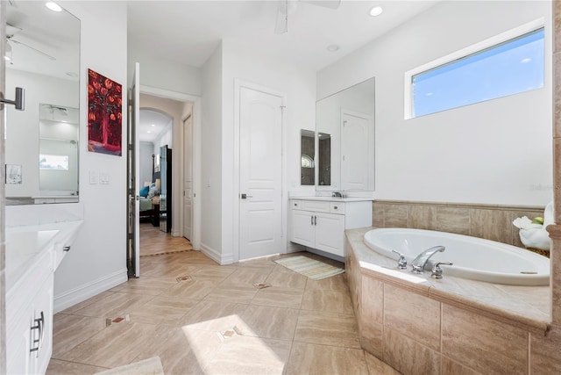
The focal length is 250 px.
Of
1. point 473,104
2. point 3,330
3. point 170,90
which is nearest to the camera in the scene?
point 3,330

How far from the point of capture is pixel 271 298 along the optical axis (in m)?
2.17

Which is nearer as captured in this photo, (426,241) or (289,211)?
(426,241)

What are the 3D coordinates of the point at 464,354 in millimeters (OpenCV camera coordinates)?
(772, 700, 1055)

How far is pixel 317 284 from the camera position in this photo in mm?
2471

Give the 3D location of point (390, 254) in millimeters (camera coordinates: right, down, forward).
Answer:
(745, 451, 1700)

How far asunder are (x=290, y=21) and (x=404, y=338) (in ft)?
10.2

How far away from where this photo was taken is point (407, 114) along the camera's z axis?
2.81 m

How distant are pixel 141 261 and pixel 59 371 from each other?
2058mm

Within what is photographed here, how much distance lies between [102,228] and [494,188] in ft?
11.3

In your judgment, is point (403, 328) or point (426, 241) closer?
point (403, 328)

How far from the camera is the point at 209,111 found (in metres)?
3.52

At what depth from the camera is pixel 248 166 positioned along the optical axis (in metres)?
3.34

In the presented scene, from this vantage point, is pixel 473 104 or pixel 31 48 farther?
pixel 473 104

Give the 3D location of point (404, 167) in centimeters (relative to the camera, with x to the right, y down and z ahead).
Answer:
(139, -23, 281)

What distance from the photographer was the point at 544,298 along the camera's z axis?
3.49 feet

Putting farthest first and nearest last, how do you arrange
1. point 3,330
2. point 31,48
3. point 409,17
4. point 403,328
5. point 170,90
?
point 170,90, point 409,17, point 31,48, point 403,328, point 3,330

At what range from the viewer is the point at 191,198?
14.0ft

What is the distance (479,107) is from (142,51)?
3954 millimetres

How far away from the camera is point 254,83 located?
134 inches

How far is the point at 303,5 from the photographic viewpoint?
8.54 ft

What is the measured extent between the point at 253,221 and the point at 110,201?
1.63 metres

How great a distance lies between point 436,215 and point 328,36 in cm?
243
